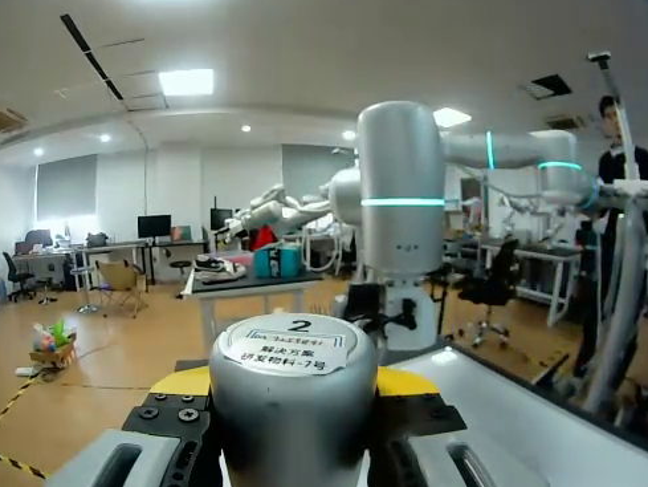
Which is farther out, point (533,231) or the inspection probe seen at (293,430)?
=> point (533,231)
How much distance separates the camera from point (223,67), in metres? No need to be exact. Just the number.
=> 2.29
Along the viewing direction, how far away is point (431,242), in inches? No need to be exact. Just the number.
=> 11
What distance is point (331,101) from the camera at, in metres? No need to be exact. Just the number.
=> 3.48
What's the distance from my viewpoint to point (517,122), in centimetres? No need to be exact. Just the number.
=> 343
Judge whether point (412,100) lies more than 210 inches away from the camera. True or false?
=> false
